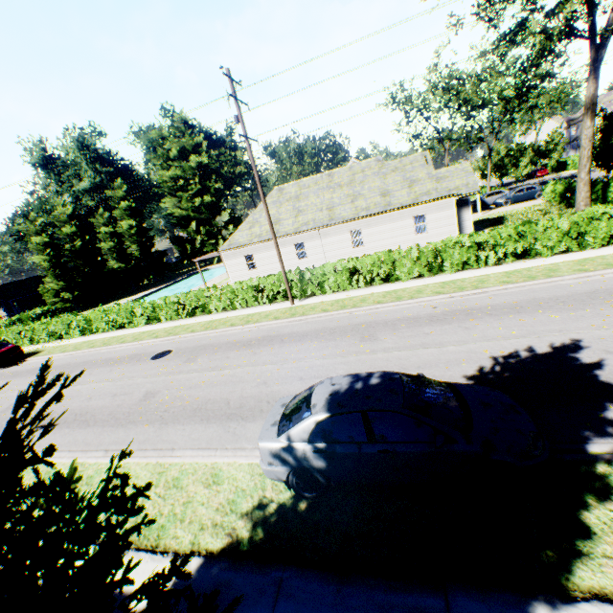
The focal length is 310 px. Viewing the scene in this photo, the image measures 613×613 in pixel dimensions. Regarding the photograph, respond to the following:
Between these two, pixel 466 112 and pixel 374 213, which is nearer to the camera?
pixel 374 213

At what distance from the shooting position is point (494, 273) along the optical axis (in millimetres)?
14352

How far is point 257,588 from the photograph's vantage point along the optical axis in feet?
14.6

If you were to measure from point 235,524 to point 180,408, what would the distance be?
5.40 metres

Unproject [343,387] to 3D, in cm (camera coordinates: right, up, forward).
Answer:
(71, -156, 590)

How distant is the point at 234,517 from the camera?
18.5ft

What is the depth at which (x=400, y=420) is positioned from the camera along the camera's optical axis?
5.00m

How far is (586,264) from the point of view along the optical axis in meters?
12.6

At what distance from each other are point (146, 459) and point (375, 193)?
24035mm

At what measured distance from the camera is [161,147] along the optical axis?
167ft

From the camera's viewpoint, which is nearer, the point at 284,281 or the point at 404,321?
the point at 404,321

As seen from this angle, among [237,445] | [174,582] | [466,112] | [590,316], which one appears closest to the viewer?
[174,582]

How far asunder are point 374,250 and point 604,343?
738 inches

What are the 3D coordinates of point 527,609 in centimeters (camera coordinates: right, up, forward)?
(256, -351, 355)

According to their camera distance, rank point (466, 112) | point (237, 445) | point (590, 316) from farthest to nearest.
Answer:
point (466, 112), point (590, 316), point (237, 445)

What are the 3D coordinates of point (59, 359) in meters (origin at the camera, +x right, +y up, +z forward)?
(-15.88, -3.42, 19.73)

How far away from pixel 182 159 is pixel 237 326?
4613cm

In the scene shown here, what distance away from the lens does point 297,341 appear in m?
12.9

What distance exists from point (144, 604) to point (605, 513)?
22.3 feet

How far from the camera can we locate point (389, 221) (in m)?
24.5

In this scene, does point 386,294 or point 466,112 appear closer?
point 386,294

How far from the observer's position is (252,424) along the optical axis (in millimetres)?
8289

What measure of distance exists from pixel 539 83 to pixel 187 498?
162 feet
